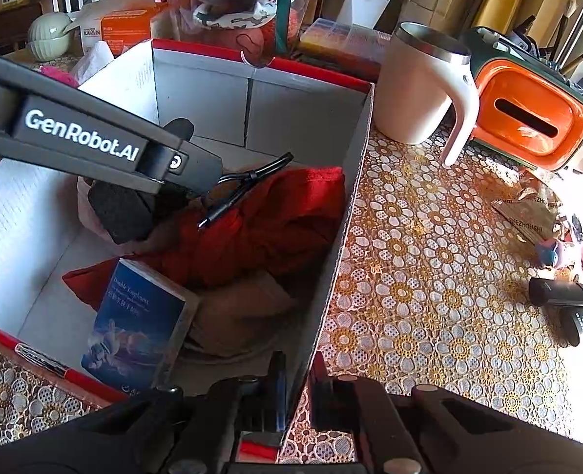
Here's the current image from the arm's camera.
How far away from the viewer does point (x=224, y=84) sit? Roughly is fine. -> 0.31 metres.
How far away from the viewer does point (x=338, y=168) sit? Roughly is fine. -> 0.20 metres.
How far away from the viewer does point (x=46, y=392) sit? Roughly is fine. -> 0.20 metres.
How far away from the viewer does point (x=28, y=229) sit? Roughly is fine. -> 0.21 metres.
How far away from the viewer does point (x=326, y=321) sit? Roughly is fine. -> 0.27 metres.
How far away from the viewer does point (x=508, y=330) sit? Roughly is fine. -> 0.28 metres.
